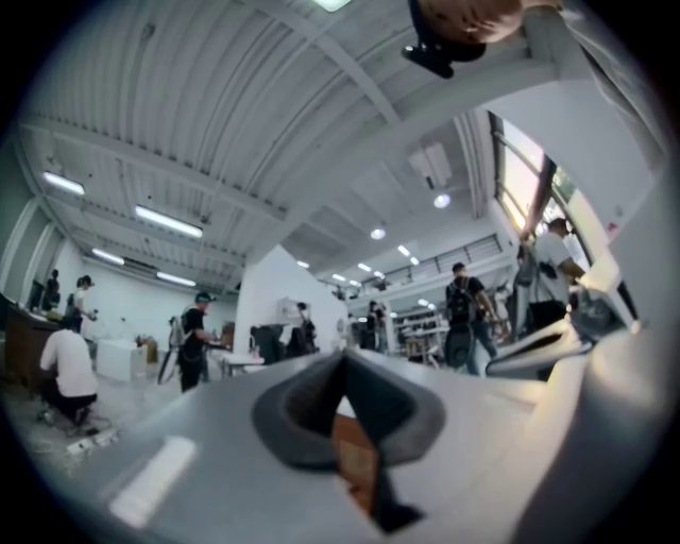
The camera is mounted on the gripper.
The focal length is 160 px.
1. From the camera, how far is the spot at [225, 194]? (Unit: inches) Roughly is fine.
Around 64 inches
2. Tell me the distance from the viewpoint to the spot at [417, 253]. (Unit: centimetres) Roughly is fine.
Around 677 centimetres
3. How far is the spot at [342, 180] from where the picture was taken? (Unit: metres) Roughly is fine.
Around 1.62 metres
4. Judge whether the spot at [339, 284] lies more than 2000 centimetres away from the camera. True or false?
False
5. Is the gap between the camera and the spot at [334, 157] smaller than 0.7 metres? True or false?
False
